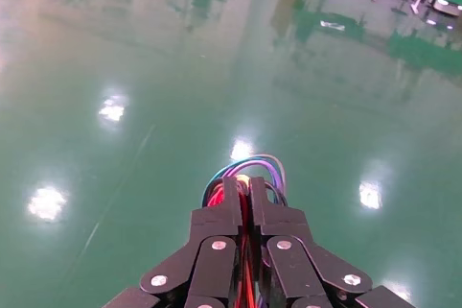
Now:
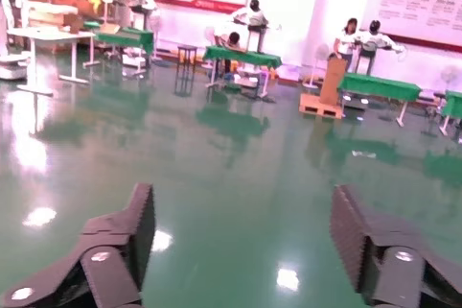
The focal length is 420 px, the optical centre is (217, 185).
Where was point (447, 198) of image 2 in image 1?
[404, 80]
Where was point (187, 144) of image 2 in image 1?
[144, 0]
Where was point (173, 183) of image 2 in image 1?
[128, 43]
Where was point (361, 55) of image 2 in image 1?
out of view
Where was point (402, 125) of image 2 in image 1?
out of view
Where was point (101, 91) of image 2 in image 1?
out of view
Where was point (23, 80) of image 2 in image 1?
out of view
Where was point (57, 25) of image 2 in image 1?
out of view
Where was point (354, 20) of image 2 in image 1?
out of view
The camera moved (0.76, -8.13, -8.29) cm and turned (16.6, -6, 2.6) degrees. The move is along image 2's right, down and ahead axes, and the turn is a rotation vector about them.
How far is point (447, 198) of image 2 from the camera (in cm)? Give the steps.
In image 1: (404, 80)
Lens distortion: small
Without the rotation = (404, 80) rotated by (-16.6, 6, -2.6) degrees = (450, 192)
Parallax in y = 192 - 198 = -6 px, too small to triangulate
Depth by eye ≈ 391.3 cm
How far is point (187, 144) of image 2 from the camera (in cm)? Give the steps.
In image 1: (144, 0)
Lens distortion: small
Without the rotation = (144, 0) rotated by (-16.6, 6, -2.6) degrees = (188, 136)
Parallax in y = 136 - 144 = -8 px, too small to triangulate
Depth by eye ≈ 419.1 cm
